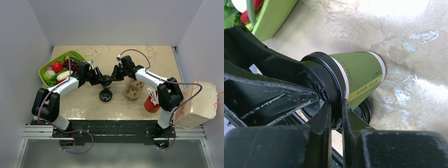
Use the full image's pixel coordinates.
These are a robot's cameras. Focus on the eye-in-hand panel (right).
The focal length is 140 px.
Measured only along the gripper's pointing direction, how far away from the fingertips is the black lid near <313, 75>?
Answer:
0.014 m
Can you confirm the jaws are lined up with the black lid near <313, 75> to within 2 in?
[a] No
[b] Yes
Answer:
b
